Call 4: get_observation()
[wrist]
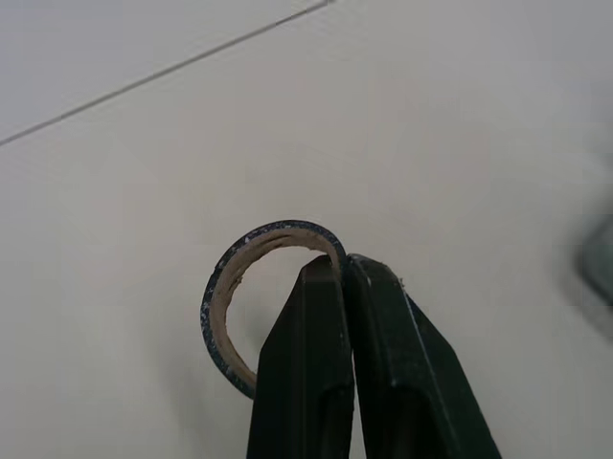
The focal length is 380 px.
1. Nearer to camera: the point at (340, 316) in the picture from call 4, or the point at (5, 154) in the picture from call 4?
The point at (340, 316) in the picture from call 4.
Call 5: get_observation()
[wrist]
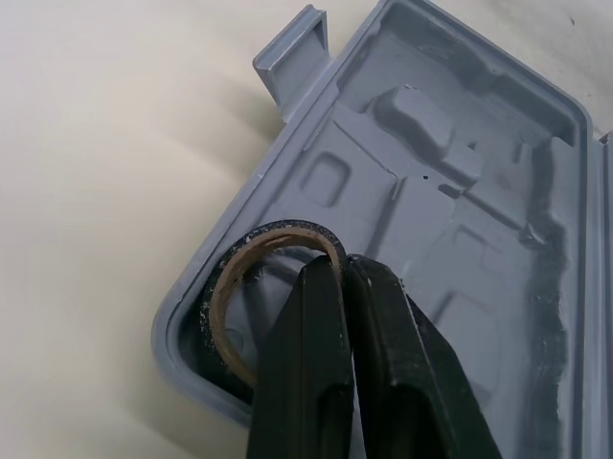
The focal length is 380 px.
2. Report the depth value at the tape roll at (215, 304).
About 8.8 cm.
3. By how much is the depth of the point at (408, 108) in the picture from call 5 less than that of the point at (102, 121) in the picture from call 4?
3.8 cm.
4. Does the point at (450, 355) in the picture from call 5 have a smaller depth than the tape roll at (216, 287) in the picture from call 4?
Yes.
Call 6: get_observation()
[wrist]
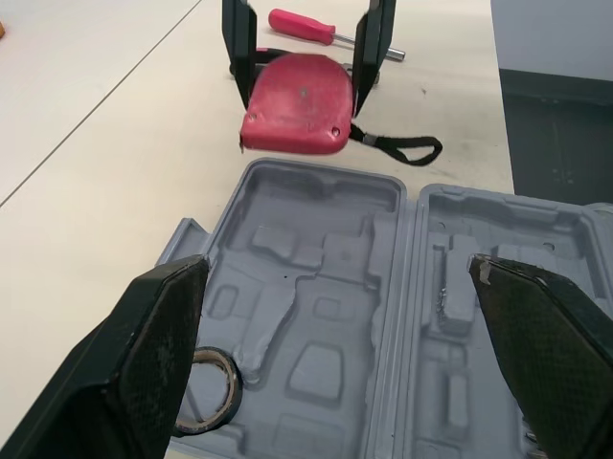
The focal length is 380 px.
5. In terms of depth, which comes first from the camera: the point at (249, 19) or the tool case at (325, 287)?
The point at (249, 19).
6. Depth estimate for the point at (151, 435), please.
About 6.4 cm.
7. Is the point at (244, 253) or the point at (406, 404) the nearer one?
The point at (406, 404).
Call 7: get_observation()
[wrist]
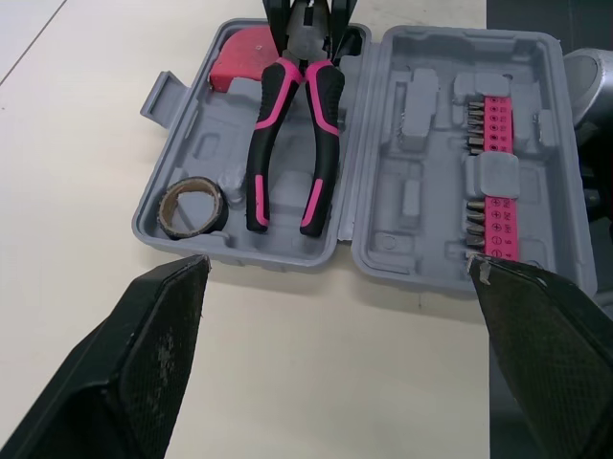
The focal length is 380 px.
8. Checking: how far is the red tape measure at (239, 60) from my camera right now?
About 26.9 cm.
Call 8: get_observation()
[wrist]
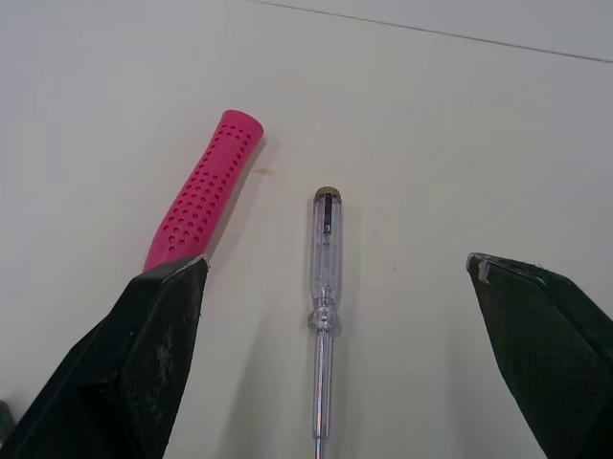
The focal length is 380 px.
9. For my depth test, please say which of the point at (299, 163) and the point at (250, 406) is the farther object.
The point at (299, 163).
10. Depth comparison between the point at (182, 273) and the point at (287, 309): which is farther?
The point at (287, 309).
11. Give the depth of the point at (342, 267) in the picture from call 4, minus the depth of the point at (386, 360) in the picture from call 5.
2.6 cm.
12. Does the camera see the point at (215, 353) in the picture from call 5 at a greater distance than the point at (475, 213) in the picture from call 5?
No.
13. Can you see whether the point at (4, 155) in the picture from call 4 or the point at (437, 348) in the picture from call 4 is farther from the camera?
The point at (4, 155) in the picture from call 4.
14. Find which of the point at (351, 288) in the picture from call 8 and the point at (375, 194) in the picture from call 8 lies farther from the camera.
The point at (375, 194) in the picture from call 8.
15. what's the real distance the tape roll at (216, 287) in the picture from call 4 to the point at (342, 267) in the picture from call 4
About 2.9 cm.
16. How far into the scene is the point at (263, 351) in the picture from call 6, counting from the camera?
About 19.8 cm.
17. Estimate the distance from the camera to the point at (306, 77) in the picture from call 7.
About 21.7 cm.
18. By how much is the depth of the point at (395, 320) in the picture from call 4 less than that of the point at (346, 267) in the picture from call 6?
17.3 cm.
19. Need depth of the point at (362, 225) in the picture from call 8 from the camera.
About 18.9 cm.
